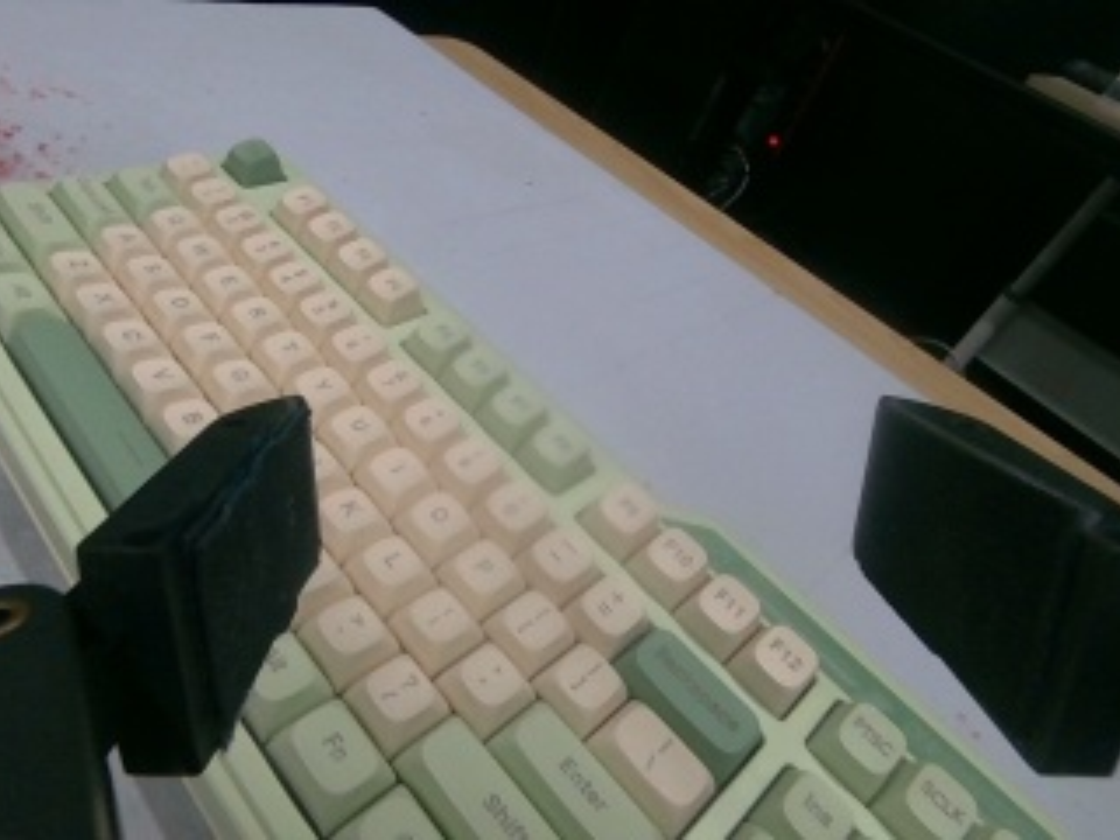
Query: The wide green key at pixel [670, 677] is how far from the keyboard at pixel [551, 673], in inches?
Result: 1.2 in
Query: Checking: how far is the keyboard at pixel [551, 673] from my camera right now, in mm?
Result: 181 mm
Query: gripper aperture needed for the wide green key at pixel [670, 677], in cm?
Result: 1.6 cm
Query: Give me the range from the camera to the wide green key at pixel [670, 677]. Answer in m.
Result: 0.185 m
